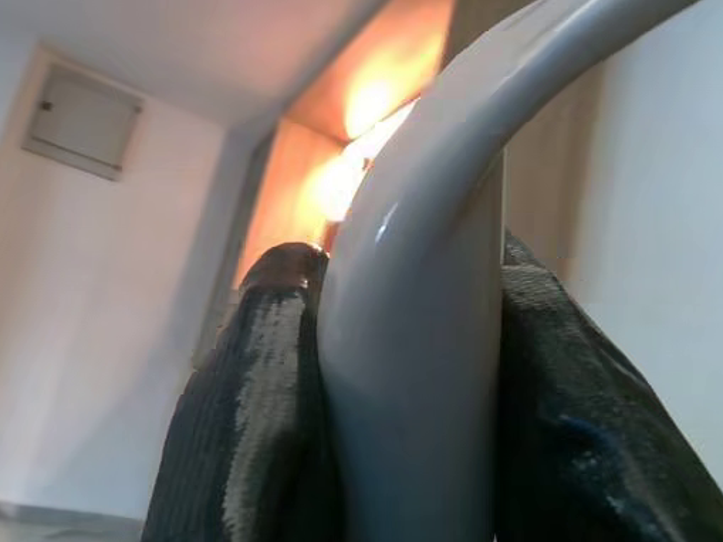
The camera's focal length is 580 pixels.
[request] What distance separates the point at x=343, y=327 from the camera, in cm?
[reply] 6.1 cm.
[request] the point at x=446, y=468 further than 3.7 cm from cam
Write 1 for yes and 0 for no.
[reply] 1
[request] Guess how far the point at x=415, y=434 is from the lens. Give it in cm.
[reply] 6.2 cm.
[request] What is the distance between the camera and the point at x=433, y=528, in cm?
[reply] 6.4 cm.
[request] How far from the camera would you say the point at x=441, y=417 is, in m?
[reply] 0.061 m.
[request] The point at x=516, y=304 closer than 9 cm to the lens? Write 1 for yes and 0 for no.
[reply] 1
